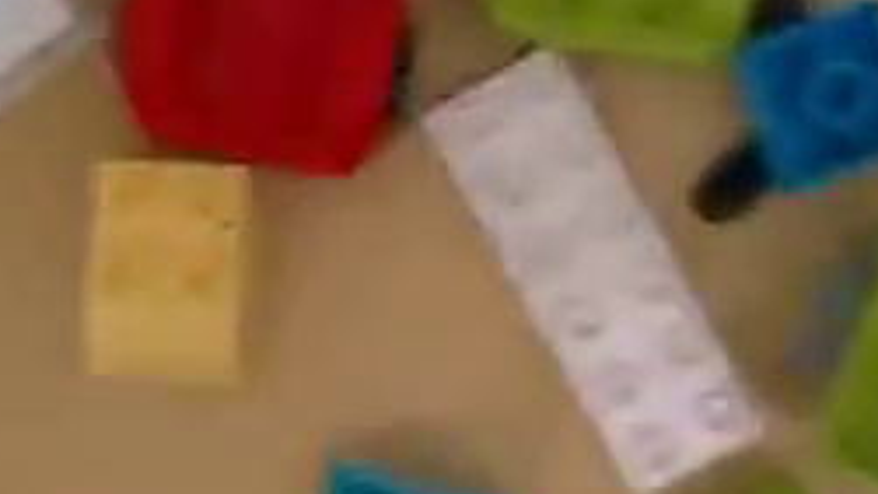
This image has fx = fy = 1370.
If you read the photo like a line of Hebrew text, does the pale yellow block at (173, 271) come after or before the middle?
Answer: after
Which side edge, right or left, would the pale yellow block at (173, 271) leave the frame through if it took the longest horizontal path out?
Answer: right
